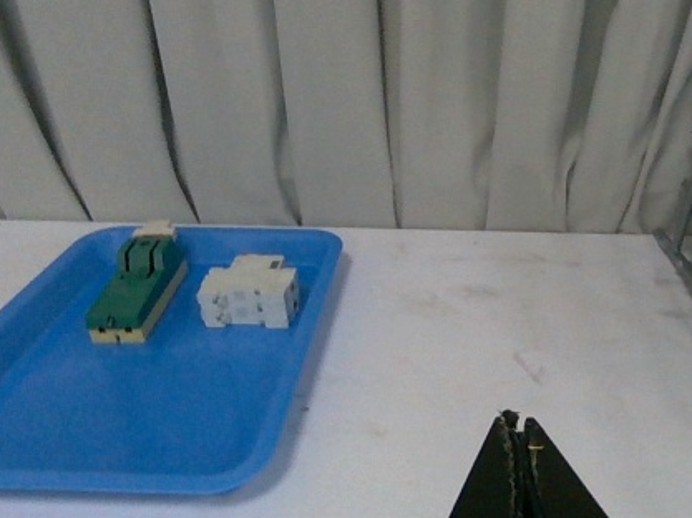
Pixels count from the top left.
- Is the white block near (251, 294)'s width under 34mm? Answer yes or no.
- no
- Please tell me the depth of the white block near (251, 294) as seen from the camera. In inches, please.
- 21.4in
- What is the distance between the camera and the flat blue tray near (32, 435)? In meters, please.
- 0.457m
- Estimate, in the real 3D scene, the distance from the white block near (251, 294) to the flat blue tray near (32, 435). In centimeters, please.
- 18.2cm
